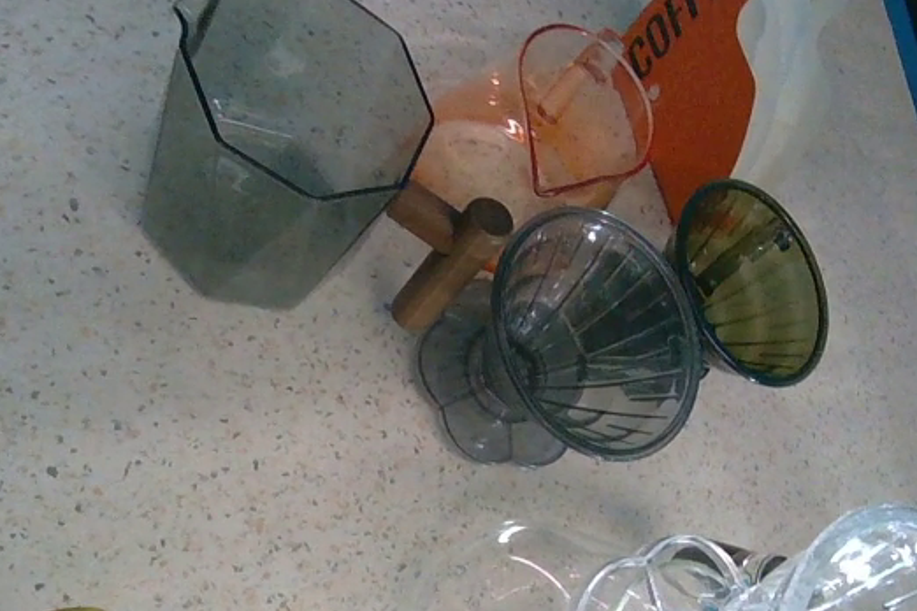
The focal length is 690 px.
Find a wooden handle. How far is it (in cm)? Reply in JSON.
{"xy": [483, 229], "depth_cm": 24.2}
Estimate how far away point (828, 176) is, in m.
0.54
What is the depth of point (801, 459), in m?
0.45
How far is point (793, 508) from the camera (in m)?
0.43
